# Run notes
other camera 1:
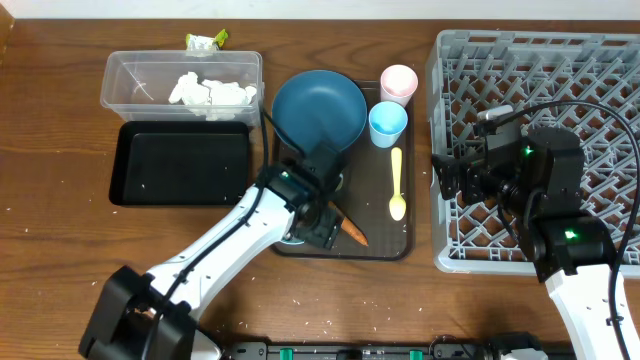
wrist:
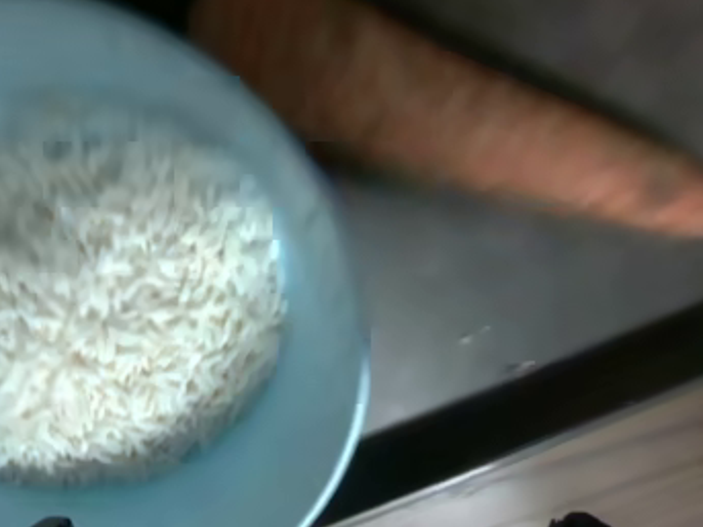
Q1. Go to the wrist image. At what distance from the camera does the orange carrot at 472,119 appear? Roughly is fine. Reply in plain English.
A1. The z-distance from the camera to the orange carrot at 472,119 is 14 cm.

